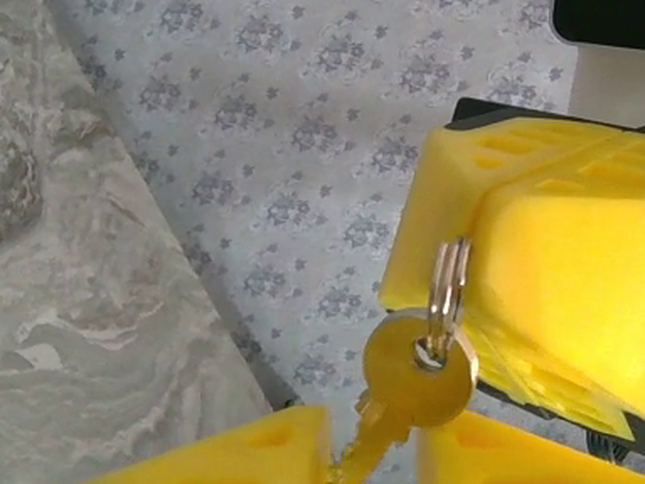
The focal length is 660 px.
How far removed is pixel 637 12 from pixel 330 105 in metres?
0.541

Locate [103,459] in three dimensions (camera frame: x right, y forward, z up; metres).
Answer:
(-0.153, 0.486, -0.152)

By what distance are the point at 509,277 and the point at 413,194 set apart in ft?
0.101

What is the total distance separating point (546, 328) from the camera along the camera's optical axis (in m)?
0.087

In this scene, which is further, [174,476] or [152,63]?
[152,63]

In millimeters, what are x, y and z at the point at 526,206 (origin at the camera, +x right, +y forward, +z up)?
(26, 83, 5)

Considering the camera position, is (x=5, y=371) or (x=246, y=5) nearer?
(x=5, y=371)

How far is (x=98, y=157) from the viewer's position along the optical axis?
62.5 cm

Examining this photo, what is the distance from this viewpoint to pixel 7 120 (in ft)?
1.766

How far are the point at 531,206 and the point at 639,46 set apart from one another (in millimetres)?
89

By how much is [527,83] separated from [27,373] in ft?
1.610

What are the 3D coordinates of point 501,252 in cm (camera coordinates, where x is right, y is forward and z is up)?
(2.3, 8.4, -0.1)

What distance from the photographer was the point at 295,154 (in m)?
0.698

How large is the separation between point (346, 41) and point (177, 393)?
36.8cm

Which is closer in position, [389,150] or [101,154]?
[101,154]

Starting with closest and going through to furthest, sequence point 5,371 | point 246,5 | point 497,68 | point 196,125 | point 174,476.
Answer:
point 174,476
point 5,371
point 497,68
point 246,5
point 196,125

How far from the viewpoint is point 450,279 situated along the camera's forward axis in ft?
0.273

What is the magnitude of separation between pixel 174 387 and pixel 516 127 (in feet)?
1.670

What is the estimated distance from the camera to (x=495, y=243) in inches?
3.30

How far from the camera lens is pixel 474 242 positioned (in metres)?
0.085

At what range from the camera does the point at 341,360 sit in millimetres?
750

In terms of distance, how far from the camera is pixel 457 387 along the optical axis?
7.9cm

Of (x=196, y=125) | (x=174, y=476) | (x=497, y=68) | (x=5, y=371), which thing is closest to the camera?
(x=174, y=476)
